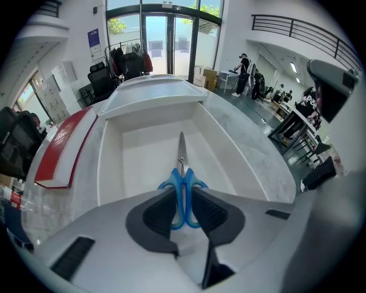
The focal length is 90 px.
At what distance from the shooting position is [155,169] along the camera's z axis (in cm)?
12.3

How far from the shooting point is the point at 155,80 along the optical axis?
0.198 meters

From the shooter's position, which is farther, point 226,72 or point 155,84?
point 226,72

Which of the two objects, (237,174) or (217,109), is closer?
(237,174)

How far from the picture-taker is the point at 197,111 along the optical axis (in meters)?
0.165

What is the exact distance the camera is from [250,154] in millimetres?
168

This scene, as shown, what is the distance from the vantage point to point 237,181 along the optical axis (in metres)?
0.113

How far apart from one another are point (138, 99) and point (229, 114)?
0.916 ft

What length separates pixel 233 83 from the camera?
2.796 metres

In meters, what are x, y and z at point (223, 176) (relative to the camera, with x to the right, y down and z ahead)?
(0.064, 0.048, 0.127)

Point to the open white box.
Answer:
(108,149)

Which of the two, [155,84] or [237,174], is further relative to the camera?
[155,84]

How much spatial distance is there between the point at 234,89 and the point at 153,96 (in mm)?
4508

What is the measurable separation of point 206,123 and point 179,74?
3.511 meters

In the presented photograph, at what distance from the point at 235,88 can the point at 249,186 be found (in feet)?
15.192

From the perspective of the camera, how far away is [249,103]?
2.398m

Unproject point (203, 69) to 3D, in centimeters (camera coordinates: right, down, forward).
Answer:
(60.4, -224.0, 201.0)

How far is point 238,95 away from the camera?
2641 millimetres
